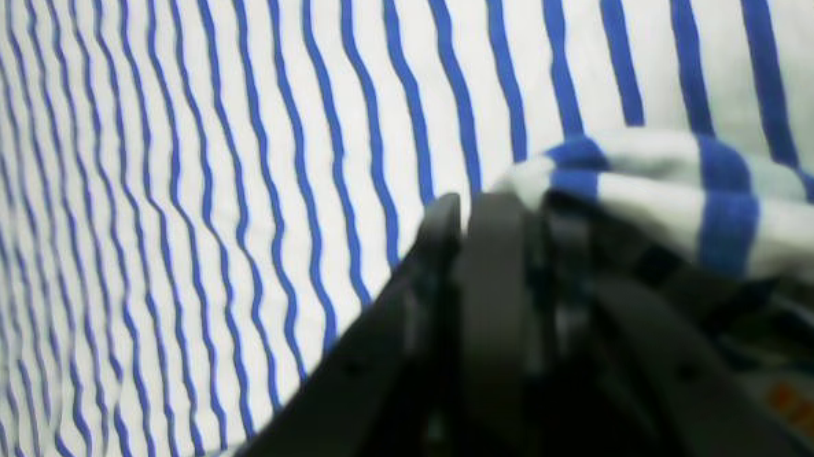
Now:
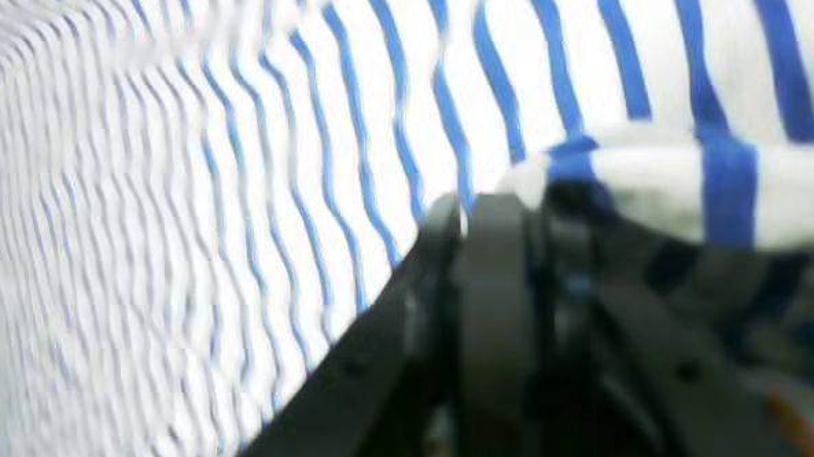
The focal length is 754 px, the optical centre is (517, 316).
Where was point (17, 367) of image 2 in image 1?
out of view
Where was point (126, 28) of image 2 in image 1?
out of view
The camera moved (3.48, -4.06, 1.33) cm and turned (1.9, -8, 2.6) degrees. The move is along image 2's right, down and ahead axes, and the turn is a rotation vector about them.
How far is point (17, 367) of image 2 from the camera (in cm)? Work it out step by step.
Match in image 1: out of view, so can't triangulate
Depth ≈ 45.7 cm
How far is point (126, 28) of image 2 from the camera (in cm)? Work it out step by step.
Match in image 1: out of view, so can't triangulate
Depth ≈ 33.0 cm
